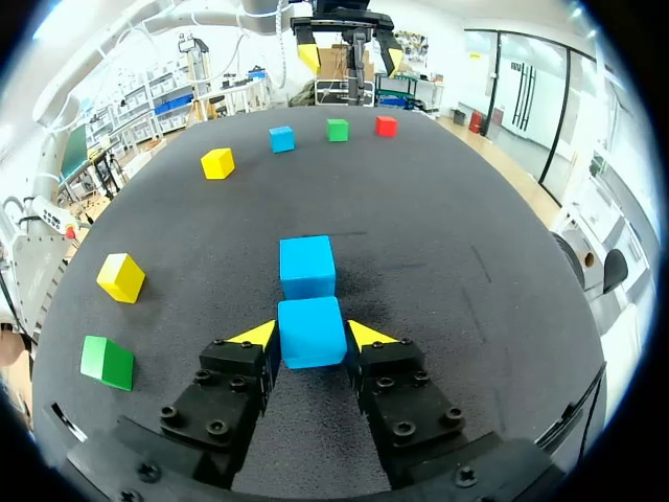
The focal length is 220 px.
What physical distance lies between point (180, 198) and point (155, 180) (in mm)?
114

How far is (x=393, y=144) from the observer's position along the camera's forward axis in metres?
0.315

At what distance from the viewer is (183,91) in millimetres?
2872

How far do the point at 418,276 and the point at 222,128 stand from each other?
0.497 meters

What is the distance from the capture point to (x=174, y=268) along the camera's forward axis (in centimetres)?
15.6

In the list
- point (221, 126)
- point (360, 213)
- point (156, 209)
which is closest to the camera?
point (360, 213)

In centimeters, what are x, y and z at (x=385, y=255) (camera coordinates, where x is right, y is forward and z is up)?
(5.0, 16.2, -1.0)

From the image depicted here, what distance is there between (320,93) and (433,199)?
3.564m

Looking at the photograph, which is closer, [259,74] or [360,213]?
[360,213]

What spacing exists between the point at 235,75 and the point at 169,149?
220.6 cm

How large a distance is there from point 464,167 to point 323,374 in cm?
33.7

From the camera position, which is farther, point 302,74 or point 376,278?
point 302,74

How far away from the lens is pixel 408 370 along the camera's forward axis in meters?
0.066

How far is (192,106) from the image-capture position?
3.039m

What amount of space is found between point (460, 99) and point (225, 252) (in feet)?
17.320

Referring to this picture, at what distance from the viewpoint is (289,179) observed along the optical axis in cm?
24.1

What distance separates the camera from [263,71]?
2.521m

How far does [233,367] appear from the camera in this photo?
2.53 inches

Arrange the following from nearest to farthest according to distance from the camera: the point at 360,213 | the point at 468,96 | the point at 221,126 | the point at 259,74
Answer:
the point at 360,213 → the point at 221,126 → the point at 259,74 → the point at 468,96

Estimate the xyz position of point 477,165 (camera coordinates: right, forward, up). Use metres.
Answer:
(0.264, 0.285, 0.129)

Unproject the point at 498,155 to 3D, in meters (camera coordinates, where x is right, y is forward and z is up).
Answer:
(2.697, 2.321, 1.324)

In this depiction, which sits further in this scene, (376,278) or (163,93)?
(163,93)

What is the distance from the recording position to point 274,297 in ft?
0.460
